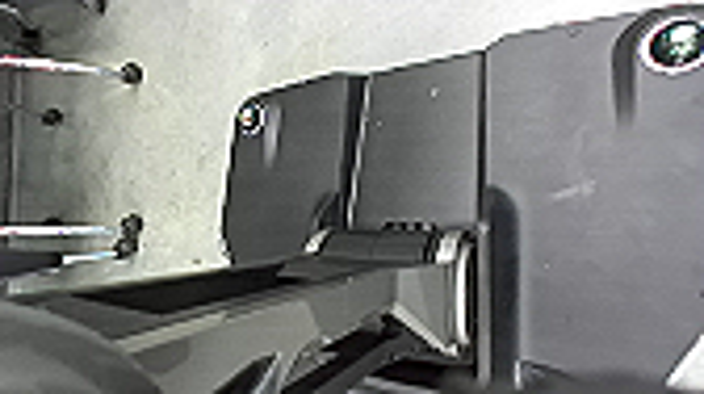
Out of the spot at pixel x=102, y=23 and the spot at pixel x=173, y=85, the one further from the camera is the spot at pixel x=102, y=23.
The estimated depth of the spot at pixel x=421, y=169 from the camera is 51 centimeters.
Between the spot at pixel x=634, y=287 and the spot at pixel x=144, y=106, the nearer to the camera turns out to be the spot at pixel x=634, y=287.
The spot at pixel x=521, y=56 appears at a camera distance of 43 centimeters.
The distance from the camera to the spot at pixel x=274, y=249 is 56 centimeters.
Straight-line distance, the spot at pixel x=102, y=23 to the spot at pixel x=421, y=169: 153 centimeters.
